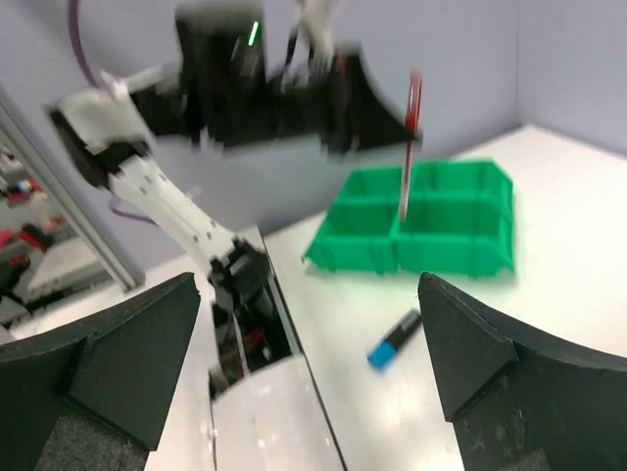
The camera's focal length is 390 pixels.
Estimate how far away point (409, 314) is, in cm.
55.6
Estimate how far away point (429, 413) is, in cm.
44.7
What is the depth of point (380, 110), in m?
0.367
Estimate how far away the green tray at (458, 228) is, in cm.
69.0
